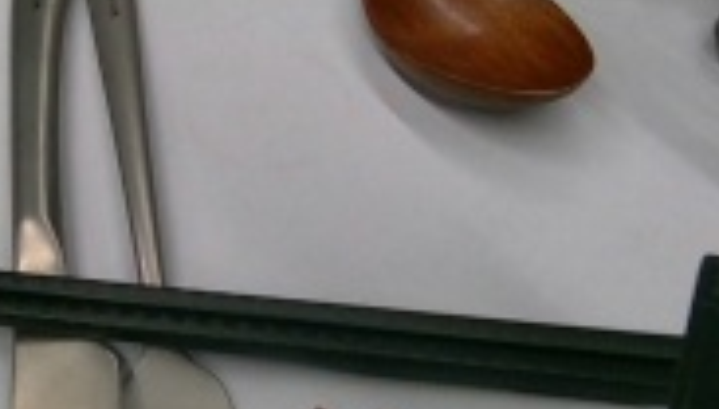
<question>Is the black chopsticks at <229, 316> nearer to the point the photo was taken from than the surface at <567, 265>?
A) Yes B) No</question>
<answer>A</answer>
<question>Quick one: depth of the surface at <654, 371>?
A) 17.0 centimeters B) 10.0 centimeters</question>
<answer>A</answer>
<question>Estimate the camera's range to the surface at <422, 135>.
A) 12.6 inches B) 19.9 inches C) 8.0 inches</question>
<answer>C</answer>
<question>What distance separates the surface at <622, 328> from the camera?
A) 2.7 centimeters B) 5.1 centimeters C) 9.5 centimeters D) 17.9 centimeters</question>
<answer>D</answer>
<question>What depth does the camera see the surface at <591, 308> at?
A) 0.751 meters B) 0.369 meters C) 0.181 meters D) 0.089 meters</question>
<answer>C</answer>
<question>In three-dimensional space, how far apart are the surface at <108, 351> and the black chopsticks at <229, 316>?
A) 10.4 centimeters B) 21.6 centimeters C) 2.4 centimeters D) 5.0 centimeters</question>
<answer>C</answer>
